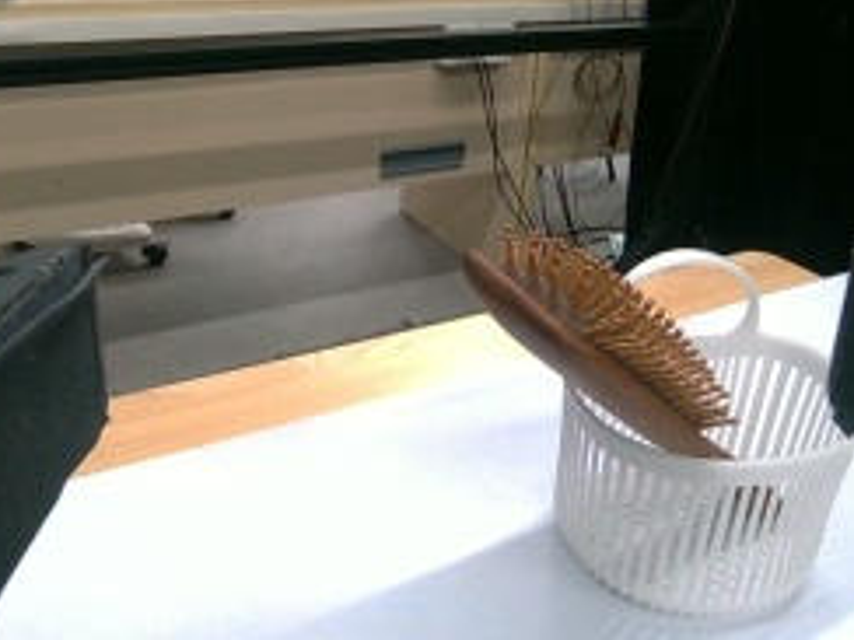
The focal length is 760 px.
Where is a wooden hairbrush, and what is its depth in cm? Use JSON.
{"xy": [600, 333], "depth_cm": 27.0}
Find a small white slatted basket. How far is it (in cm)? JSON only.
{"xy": [691, 529], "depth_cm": 31.9}
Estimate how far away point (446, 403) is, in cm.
48.8
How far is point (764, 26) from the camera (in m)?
1.463
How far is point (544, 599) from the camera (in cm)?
35.1
